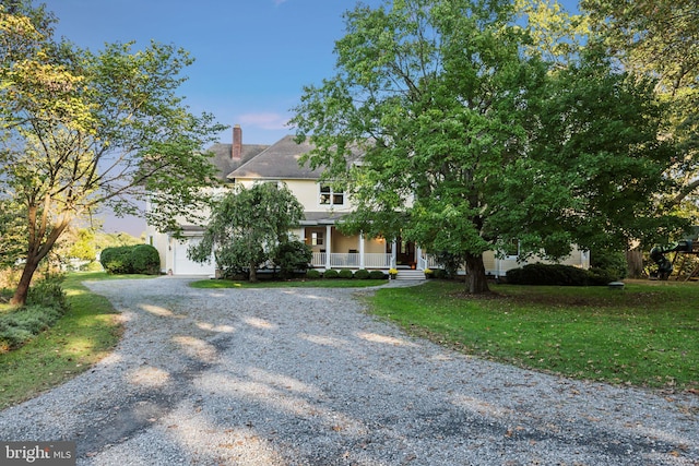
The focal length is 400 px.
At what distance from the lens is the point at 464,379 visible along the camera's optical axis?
239 inches

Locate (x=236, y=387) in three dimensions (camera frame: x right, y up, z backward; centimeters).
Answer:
(-163, -224, -572)

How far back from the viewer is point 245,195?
18859 millimetres

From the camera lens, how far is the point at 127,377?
246 inches

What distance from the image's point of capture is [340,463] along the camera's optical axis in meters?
3.64

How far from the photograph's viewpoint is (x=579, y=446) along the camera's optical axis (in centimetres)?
393

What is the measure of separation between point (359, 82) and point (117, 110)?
7410mm

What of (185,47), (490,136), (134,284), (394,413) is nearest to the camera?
(394,413)

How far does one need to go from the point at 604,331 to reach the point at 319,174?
61.5 feet

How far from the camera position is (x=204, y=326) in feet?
32.2

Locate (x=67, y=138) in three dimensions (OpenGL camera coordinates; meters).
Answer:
(-7.76, 2.61, -10.89)

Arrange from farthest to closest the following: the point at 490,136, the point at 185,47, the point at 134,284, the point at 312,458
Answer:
the point at 134,284 > the point at 185,47 > the point at 490,136 > the point at 312,458

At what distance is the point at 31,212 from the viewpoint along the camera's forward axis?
10.8 meters

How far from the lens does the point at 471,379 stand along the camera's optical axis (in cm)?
607

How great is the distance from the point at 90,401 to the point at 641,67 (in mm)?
20276

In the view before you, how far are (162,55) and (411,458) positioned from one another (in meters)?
12.4

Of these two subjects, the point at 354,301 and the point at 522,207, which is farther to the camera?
the point at 354,301

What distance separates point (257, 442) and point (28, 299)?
10.6m

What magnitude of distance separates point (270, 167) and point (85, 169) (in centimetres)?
1391

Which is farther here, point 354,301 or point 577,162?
point 354,301

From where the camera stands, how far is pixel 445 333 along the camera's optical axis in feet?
30.0

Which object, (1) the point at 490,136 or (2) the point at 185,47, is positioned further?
(2) the point at 185,47

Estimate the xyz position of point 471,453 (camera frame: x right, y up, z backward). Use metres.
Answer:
(1.17, -2.12, -3.81)
